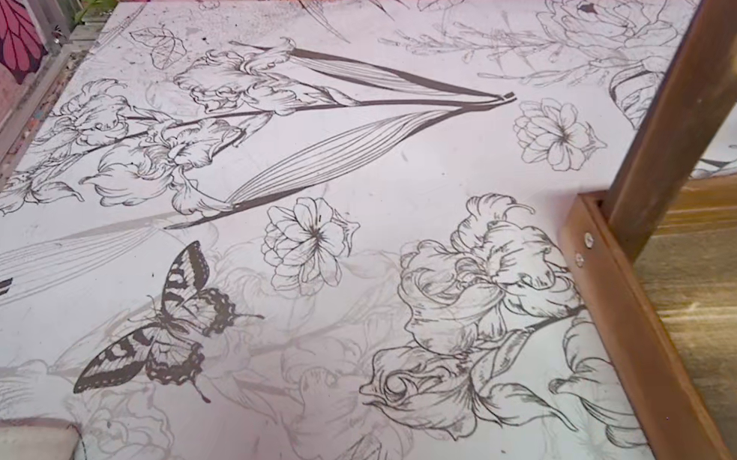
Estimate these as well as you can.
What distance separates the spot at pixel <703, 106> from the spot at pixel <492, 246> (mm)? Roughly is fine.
125mm
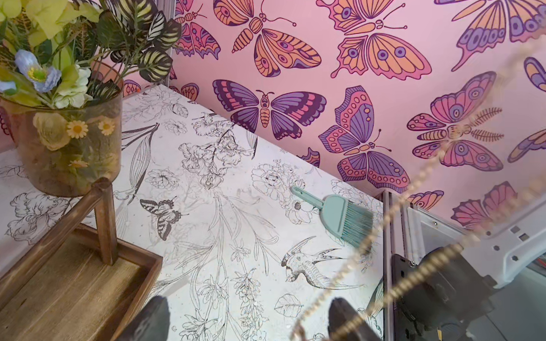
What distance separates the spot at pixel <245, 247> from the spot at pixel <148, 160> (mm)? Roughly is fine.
268mm
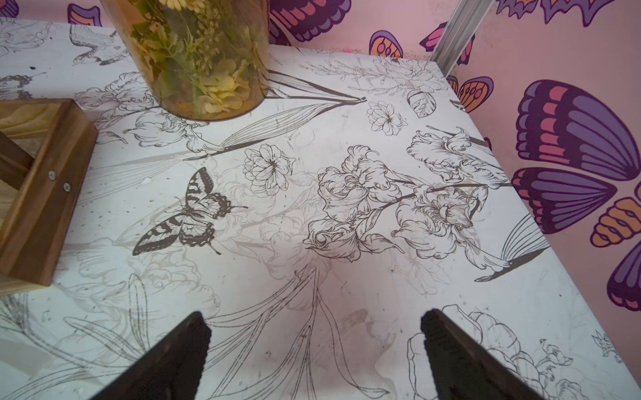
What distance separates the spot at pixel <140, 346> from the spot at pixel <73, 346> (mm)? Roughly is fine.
41mm
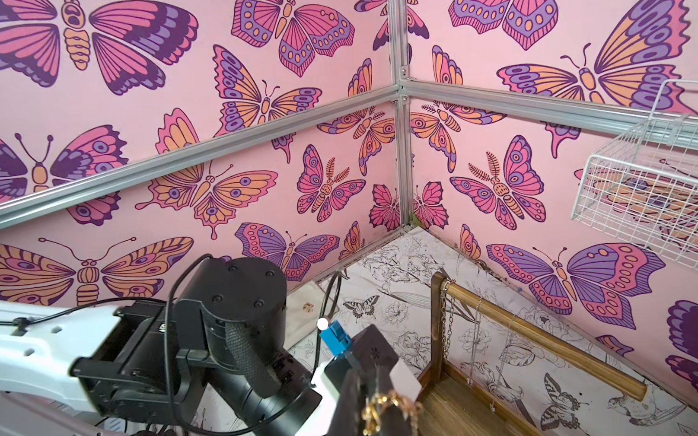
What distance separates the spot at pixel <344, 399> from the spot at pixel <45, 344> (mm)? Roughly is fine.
266mm
